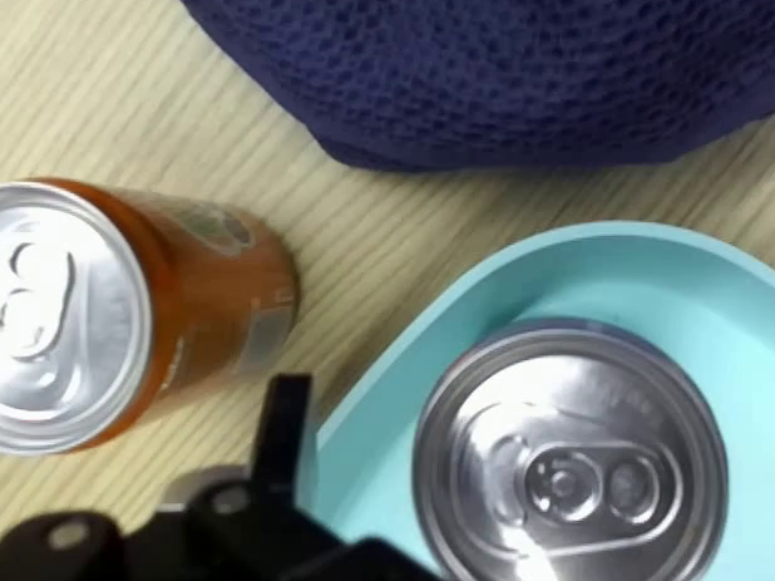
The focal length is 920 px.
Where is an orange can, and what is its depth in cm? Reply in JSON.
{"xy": [94, 298], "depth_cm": 17.8}
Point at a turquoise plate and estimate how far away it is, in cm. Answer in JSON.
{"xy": [640, 276], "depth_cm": 26.6}
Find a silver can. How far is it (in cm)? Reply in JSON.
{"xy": [26, 304], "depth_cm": 18.0}
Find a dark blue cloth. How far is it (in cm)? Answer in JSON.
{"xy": [489, 13], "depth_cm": 21.6}
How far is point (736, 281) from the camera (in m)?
0.253
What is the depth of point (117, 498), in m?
0.299
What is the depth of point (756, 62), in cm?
22.5
